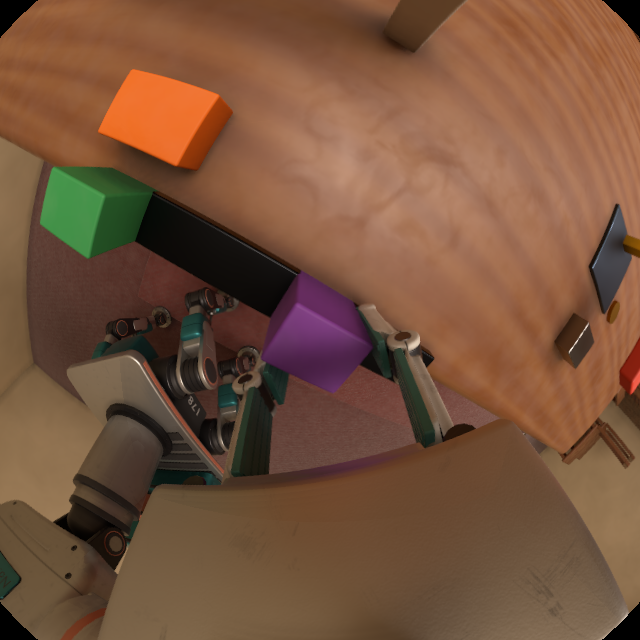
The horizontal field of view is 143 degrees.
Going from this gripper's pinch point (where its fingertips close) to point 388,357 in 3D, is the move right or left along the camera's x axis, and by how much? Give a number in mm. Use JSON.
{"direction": "right", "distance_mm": 35}

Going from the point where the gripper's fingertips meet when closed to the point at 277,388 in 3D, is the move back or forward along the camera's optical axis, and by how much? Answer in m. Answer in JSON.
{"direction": "back", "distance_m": 0.032}

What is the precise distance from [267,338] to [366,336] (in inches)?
2.24

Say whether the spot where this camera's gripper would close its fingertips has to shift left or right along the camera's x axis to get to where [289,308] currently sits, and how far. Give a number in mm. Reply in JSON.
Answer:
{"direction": "left", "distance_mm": 19}

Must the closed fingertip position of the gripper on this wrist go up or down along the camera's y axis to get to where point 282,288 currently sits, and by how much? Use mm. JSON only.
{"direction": "up", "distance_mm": 37}

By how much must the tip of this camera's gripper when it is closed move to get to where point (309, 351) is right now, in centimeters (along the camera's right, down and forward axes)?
(-0.9, 0.1, -3.6)

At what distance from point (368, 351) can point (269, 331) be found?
60mm

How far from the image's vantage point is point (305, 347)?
135mm

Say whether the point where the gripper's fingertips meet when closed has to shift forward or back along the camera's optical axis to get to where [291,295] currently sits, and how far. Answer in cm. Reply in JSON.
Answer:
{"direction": "back", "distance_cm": 2.5}

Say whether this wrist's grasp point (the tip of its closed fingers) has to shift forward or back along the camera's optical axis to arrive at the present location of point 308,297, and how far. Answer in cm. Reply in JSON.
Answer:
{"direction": "back", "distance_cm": 3.2}

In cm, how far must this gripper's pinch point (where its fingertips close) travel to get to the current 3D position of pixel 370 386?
105.9

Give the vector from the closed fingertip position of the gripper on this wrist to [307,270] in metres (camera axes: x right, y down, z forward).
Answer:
(-0.012, -0.051, 0.012)

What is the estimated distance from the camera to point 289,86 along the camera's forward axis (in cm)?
12.3

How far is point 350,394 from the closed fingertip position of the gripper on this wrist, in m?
1.07

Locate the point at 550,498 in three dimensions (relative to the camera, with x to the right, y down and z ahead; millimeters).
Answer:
(39, 30, 23)

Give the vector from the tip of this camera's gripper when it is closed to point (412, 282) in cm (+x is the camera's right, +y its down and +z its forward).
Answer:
(6.9, -4.5, 2.0)

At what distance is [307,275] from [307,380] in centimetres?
7.4

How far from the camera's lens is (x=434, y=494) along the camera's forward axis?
0.04 meters

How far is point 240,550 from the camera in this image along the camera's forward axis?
0.109 ft

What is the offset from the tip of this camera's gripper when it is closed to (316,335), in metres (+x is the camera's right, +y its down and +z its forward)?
(-0.005, -0.008, -0.040)
